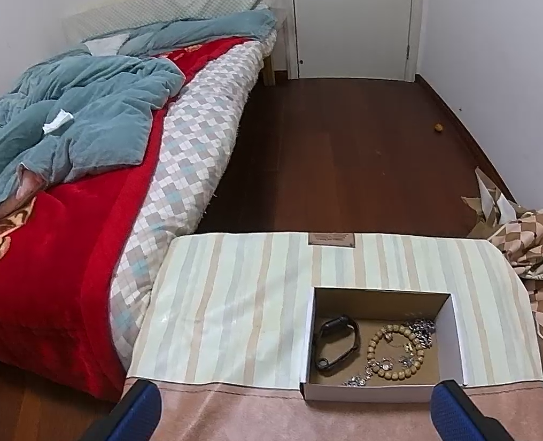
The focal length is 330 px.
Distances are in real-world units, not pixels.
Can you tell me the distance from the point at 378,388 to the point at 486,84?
155.1 cm

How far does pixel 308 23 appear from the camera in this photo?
6.413ft

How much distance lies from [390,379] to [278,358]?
145mm

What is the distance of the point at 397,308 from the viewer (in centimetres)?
38.2

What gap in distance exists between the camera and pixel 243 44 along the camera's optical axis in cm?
143.7

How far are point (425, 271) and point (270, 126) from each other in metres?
1.439

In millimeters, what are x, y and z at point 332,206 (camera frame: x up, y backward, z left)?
(58, -1243, -232)

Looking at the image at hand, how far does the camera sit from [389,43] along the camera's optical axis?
1.987 meters

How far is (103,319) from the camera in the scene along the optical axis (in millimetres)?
435

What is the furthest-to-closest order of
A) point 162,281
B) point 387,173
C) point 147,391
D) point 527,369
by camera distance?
point 387,173 > point 162,281 > point 527,369 > point 147,391

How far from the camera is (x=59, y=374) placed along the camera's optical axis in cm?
53.5

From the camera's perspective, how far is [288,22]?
6.441 feet

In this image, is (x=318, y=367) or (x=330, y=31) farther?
(x=330, y=31)

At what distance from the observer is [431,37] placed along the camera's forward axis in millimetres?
1765

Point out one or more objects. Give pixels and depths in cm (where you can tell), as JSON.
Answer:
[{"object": "black wristband", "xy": [337, 349], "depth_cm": 38.3}, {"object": "wooden bead bracelet", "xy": [396, 354]}, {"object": "open cardboard box", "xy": [382, 394], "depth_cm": 29.7}, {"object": "bed", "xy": [24, 223], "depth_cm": 60.9}]

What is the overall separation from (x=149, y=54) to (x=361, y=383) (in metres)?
1.920

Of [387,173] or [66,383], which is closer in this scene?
[66,383]

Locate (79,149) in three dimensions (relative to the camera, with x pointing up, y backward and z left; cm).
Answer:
(18.5, -66.4, 44.6)
